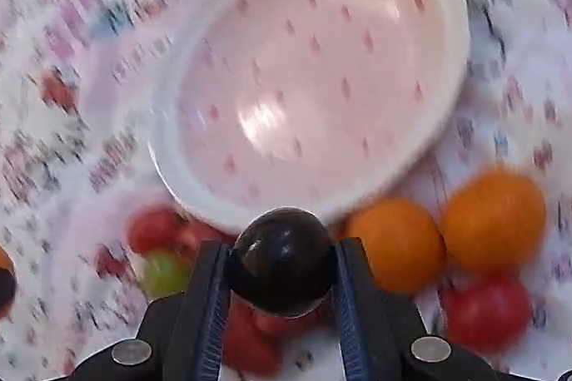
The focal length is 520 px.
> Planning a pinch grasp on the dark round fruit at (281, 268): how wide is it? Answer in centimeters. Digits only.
2.5
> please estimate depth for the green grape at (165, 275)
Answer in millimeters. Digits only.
253
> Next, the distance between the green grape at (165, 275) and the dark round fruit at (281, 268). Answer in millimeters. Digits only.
159
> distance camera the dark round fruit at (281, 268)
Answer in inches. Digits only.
4.4
